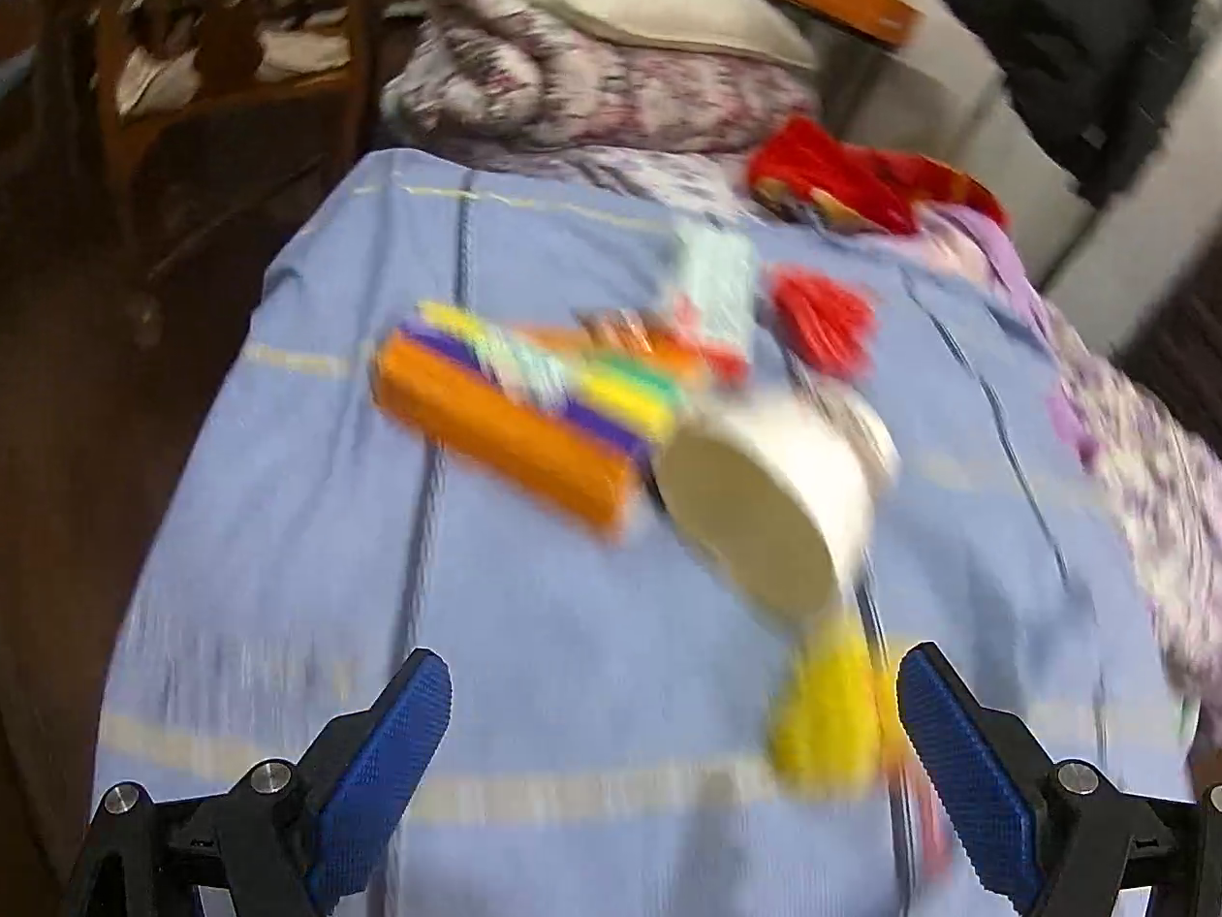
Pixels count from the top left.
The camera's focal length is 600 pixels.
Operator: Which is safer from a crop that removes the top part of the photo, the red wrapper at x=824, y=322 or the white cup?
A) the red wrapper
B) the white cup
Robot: B
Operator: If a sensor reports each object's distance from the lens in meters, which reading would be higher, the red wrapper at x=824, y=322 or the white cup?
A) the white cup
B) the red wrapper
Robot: B
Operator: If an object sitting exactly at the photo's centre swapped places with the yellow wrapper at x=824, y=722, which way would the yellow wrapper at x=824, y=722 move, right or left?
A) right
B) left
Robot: B
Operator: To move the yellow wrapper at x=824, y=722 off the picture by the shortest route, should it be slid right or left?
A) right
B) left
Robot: A
